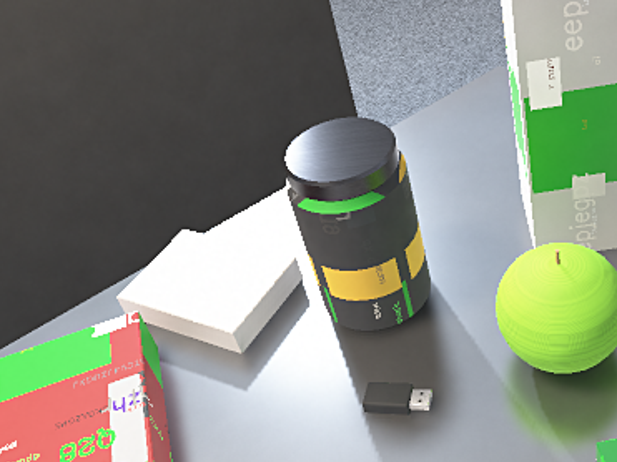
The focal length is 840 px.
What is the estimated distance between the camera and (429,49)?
2.18m

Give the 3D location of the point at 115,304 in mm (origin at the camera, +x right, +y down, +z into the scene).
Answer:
(-142, 55, 654)

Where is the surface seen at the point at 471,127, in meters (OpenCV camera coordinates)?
(0.142, -0.091, 0.719)

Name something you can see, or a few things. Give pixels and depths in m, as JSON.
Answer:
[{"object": "jar", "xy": [358, 221], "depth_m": 0.499}]

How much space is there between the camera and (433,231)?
62.7 centimetres

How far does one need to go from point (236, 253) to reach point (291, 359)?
10.3 cm

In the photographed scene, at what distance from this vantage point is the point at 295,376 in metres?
0.55

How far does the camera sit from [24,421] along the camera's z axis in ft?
1.74

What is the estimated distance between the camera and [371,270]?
20.63 inches

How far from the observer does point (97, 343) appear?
22.37 inches

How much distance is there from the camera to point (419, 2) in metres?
2.40

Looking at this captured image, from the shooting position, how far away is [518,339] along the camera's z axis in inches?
18.64
